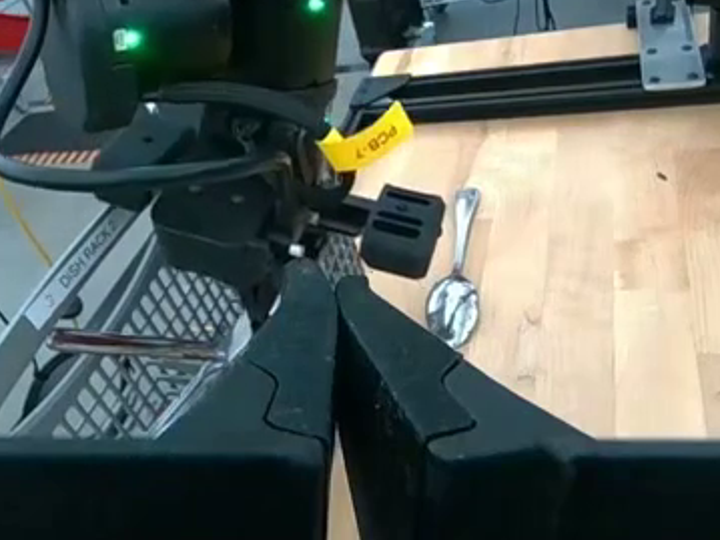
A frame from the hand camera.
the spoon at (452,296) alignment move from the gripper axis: right 12.0 cm and down 19.3 cm
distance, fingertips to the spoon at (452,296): 41.5 cm
